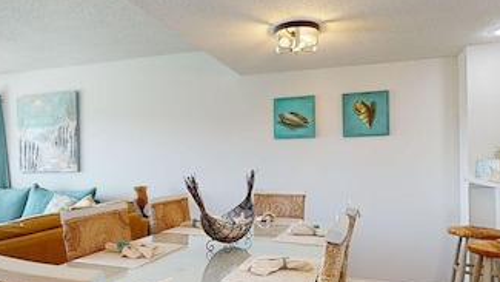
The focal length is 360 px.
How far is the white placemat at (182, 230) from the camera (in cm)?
242.5
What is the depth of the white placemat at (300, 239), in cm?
206.8
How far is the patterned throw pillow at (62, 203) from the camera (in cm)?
407.4
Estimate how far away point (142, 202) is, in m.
3.740
